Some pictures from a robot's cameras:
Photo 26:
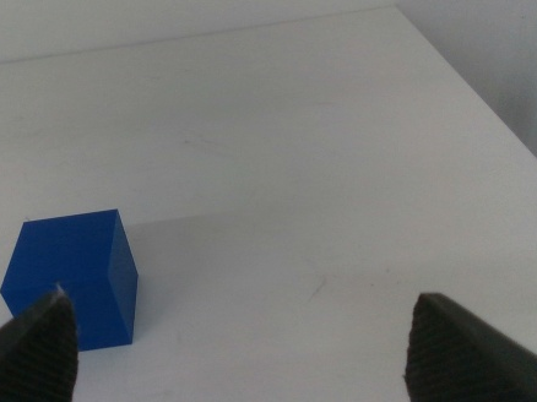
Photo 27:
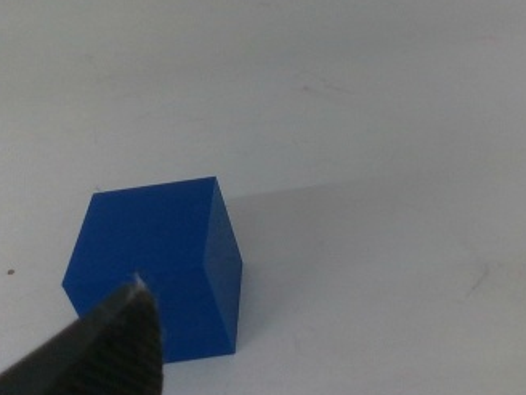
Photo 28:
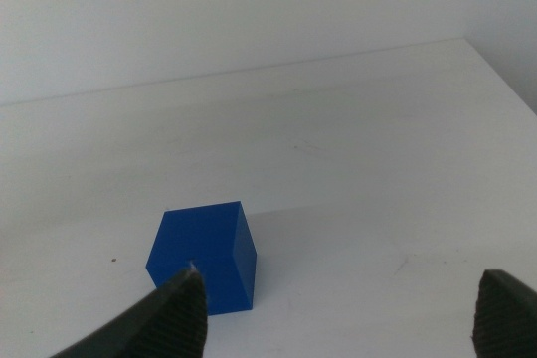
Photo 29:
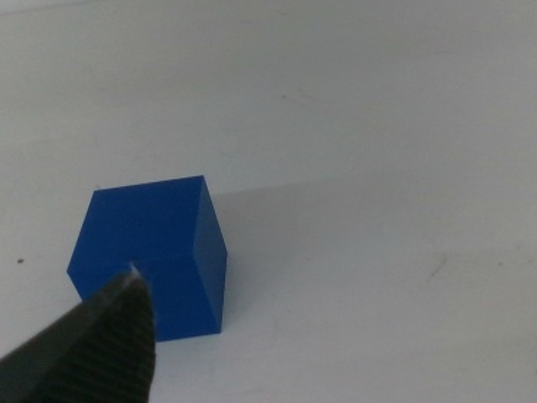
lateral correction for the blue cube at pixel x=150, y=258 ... Left
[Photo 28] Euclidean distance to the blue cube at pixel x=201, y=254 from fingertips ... 15.0 centimeters
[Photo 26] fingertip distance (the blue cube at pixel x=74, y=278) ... 14.6 centimeters
